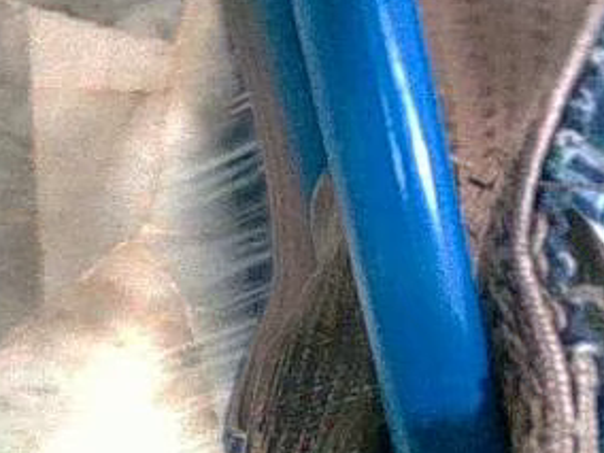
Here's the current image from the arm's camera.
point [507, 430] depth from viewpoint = 6.5 cm.
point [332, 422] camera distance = 6.4 cm.
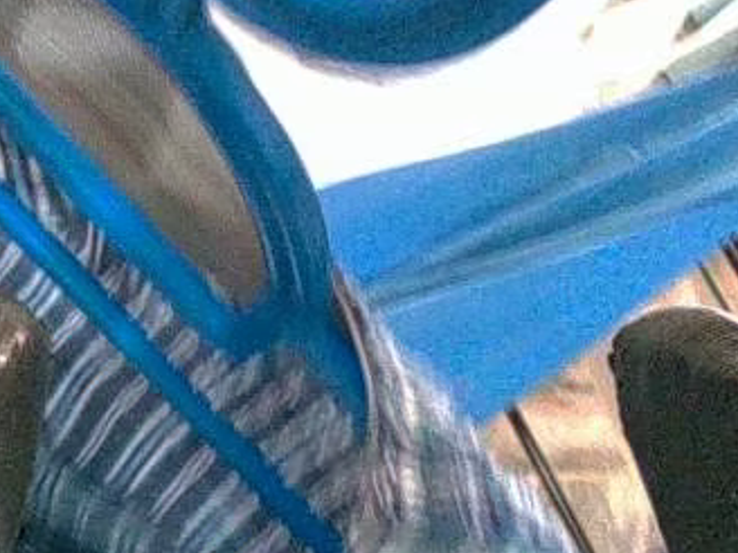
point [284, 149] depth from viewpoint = 16.2 cm.
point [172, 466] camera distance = 22.4 cm.
